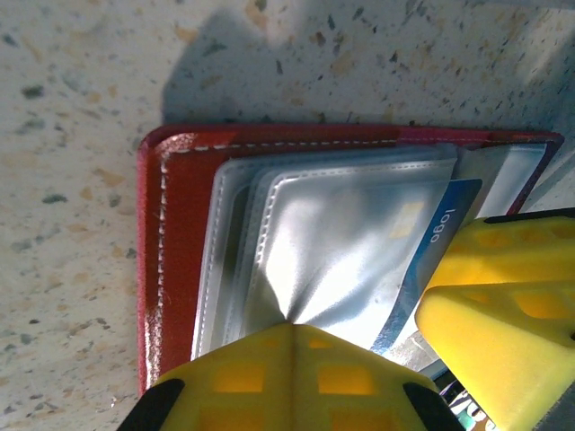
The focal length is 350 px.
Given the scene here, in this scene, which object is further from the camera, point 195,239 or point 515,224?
point 515,224

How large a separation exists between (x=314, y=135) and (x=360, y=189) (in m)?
0.02

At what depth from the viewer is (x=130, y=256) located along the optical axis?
65 mm

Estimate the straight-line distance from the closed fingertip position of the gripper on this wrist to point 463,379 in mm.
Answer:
50

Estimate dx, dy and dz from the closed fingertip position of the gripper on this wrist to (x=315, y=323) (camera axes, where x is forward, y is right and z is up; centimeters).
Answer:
(0.8, 0.7, 0.3)

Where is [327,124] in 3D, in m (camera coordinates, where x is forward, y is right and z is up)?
(0.072, 0.008, 0.019)

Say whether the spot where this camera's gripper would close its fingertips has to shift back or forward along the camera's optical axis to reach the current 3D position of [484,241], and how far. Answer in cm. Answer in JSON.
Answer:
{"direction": "forward", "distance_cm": 2.8}

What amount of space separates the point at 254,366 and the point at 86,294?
35 millimetres

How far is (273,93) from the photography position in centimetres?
6.1

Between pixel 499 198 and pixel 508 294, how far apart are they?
2.04 inches

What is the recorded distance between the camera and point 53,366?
7.0 cm

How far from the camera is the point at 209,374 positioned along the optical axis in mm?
66

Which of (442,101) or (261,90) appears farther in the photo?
(442,101)

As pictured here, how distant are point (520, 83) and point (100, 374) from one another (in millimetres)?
139

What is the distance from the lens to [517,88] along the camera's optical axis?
0.344ft

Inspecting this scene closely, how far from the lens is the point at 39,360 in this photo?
2.65 inches

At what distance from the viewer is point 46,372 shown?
0.230 ft

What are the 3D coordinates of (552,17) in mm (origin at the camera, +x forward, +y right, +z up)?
(93, 71, 53)

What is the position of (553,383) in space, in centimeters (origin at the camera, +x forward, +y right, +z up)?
(8.0, 6.1, -3.9)

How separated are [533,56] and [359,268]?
0.08m

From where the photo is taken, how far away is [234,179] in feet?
0.20

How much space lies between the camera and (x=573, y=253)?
0.347 ft

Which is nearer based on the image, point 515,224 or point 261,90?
point 261,90

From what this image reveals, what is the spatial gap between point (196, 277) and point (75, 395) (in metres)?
0.04

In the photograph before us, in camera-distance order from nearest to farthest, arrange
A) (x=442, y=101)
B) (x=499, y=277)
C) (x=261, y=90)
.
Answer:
(x=261, y=90)
(x=442, y=101)
(x=499, y=277)

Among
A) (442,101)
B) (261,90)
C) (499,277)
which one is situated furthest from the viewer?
(499,277)

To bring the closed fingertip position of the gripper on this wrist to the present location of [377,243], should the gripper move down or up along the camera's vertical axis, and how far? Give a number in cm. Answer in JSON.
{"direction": "up", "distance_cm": 2.6}
